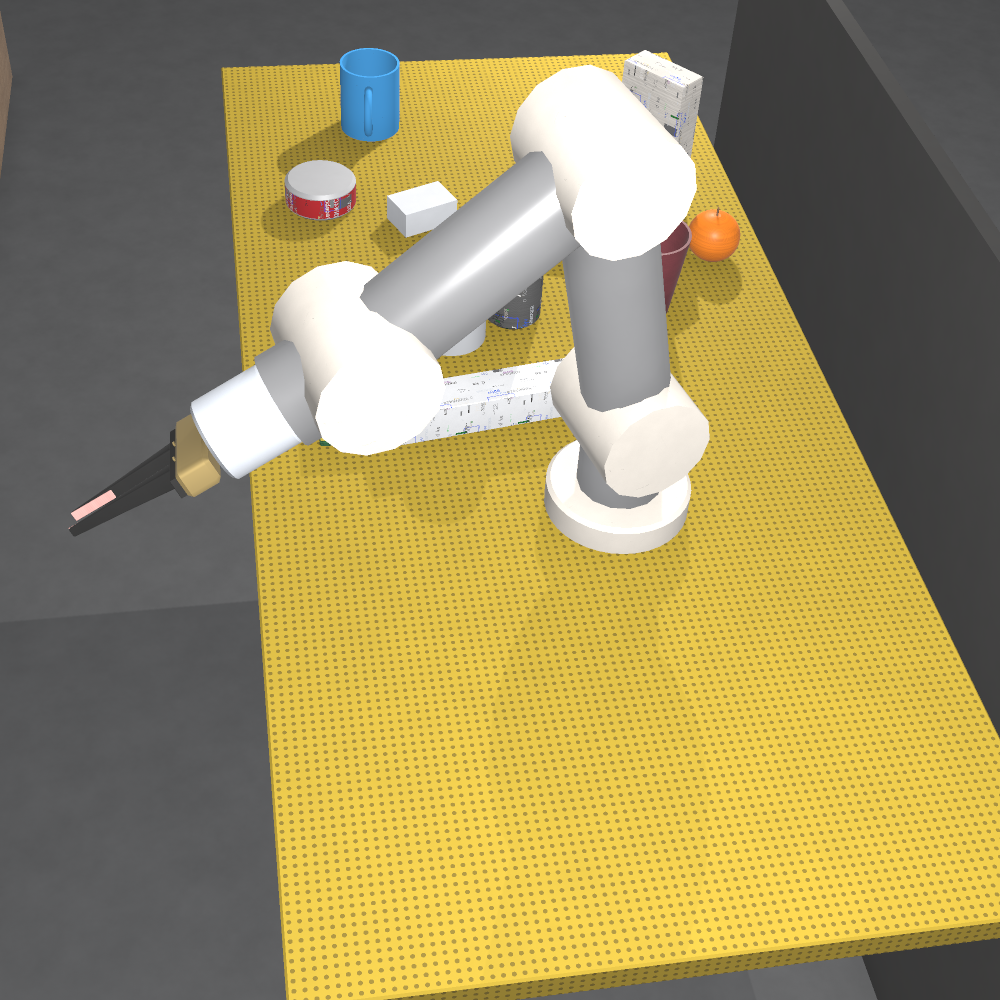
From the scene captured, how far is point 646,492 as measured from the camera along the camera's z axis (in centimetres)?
142.9

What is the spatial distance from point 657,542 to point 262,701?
925mm

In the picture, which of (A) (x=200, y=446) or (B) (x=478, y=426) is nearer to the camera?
(A) (x=200, y=446)

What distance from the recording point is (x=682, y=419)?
1379mm

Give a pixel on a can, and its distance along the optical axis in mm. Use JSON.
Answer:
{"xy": [320, 190], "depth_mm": 1824}

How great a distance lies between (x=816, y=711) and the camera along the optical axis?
52.94 inches

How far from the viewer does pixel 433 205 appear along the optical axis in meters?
1.820

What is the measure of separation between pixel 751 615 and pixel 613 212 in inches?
16.95

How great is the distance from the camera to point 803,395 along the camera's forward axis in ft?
5.423

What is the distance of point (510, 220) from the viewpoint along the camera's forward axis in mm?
1187

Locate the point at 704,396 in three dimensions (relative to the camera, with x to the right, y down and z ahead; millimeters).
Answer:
(218, -110, 1643)

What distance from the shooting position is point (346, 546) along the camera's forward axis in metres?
1.458

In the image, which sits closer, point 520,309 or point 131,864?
point 520,309

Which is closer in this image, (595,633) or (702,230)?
(595,633)

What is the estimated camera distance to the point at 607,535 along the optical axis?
144.9 cm

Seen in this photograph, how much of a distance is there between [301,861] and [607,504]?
456 mm

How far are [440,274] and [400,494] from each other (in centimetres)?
36.5

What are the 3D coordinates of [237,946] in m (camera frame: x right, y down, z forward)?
(-0.329, 0.560, 1.934)
